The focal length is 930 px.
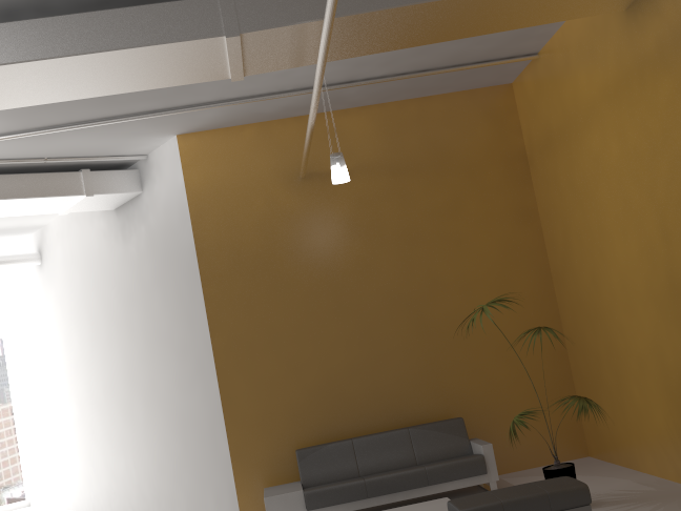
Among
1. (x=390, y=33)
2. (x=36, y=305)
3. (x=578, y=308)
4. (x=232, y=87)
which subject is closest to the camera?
(x=390, y=33)

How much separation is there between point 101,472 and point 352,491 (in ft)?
18.8

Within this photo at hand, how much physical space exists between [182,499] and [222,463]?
4.34 ft

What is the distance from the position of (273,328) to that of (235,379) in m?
0.70

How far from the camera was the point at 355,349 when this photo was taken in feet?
35.0

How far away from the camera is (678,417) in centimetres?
813

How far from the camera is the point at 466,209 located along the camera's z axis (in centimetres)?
1095

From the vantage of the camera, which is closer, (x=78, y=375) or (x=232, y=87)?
(x=232, y=87)

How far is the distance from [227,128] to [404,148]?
6.81 feet

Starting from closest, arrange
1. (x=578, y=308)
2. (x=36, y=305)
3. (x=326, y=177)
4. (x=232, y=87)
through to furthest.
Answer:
(x=232, y=87), (x=578, y=308), (x=326, y=177), (x=36, y=305)

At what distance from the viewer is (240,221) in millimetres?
10736

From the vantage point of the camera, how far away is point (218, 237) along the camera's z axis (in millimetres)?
10696

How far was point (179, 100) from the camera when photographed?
31.1 feet

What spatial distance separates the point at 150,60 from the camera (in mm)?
6722

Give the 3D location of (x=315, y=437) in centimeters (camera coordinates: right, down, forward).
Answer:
(-28, 205, 1052)

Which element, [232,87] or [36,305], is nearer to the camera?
[232,87]

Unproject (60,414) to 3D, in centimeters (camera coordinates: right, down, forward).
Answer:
(-448, 255, 1506)

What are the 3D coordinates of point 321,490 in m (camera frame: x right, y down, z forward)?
(-0.19, 2.36, 9.41)

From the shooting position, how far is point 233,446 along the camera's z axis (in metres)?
10.4

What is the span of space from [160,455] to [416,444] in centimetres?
366

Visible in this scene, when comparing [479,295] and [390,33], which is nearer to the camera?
[390,33]

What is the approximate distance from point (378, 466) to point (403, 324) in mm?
1661

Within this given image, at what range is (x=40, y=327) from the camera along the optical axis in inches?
610
